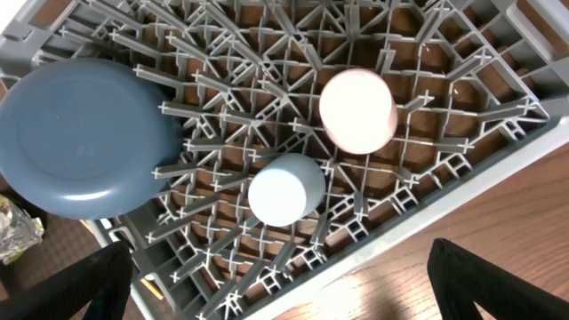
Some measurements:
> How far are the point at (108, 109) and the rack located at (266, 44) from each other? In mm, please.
About 201 mm
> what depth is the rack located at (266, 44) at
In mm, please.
About 366 mm
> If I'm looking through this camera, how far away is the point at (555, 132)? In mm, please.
About 273 mm
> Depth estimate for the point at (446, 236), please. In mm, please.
About 334 mm
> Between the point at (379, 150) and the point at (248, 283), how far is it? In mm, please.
About 220 mm
